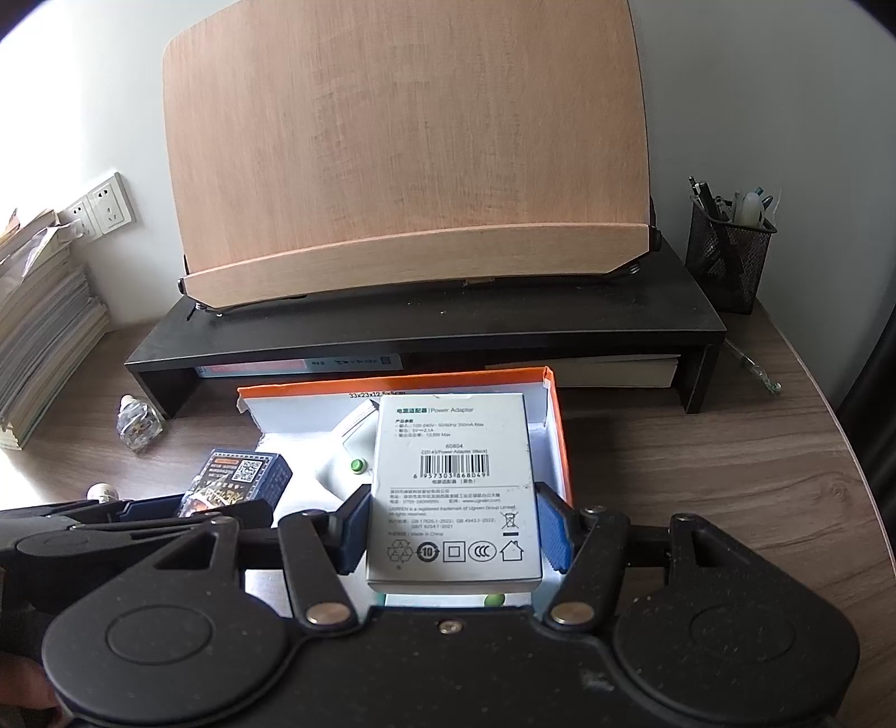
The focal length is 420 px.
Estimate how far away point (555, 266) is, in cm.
26.7
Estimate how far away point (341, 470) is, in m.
0.229
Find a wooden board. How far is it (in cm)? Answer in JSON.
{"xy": [318, 122], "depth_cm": 24.8}
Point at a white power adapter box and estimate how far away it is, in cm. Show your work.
Position in the image: (452, 514)
Edges: (373, 495), (534, 492)
Size in pixels = √((534 − 373)² + (495 − 492)²) = 161 px
Actual size ≈ 5.1 cm
Distance = focal length × actual size ÷ size in pixels = 420 × 5.1 ÷ 161 = 13.3 cm
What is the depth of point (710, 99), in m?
0.274
